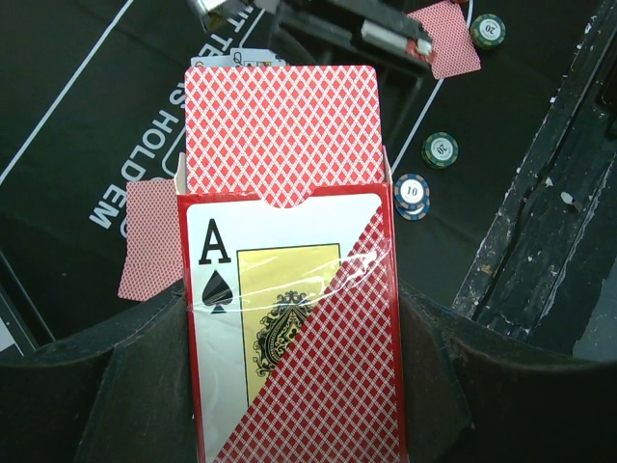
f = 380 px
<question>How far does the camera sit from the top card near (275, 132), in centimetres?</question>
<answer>11.9 centimetres</answer>
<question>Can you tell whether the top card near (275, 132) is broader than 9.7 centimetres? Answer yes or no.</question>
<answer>no</answer>
